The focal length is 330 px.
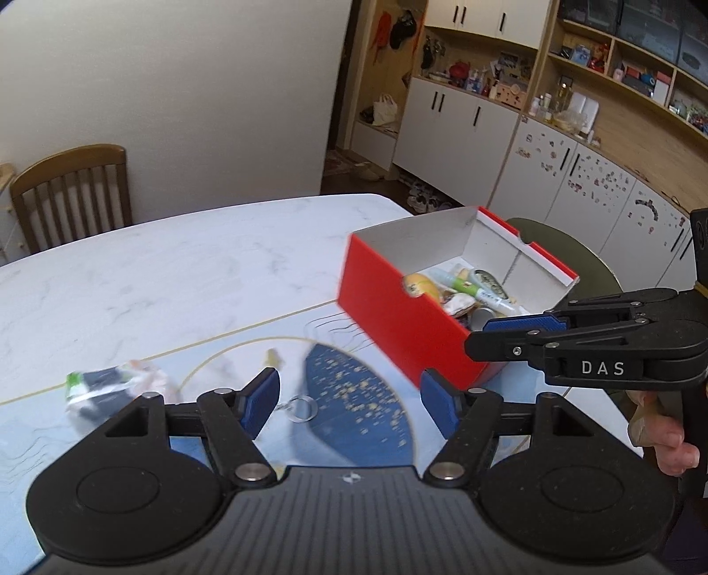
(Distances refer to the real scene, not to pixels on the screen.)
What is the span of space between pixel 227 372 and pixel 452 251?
40.8cm

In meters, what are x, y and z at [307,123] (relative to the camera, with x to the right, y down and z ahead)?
(-0.175, -0.702, 1.221)

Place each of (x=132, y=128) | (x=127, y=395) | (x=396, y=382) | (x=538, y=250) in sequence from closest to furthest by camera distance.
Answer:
(x=127, y=395)
(x=396, y=382)
(x=538, y=250)
(x=132, y=128)

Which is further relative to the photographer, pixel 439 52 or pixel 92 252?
pixel 439 52

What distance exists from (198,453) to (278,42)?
1244 millimetres

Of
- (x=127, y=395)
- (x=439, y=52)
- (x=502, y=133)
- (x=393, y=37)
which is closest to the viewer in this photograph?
(x=127, y=395)

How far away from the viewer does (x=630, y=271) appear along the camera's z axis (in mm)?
1329

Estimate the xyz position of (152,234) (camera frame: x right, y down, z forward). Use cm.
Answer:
(-33.1, -10.2, 47.7)

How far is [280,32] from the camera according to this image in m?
0.88

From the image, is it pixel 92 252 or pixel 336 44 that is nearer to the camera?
pixel 92 252

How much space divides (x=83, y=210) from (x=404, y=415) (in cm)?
116.1

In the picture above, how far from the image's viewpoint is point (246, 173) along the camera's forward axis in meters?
1.21

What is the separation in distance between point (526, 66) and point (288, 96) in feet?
5.85

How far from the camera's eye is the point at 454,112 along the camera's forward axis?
197.7 centimetres

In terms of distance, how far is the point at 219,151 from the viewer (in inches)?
42.70

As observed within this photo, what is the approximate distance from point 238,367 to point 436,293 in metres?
0.24

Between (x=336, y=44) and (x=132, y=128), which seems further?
(x=336, y=44)

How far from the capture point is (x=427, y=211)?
2.35 metres

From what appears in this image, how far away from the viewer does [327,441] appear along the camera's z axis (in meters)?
0.29

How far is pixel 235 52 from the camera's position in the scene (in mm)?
859

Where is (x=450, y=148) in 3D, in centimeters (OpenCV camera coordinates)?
(71.0, -103.7, 211.4)

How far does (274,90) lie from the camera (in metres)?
1.04

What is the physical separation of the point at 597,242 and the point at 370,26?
2.51 metres
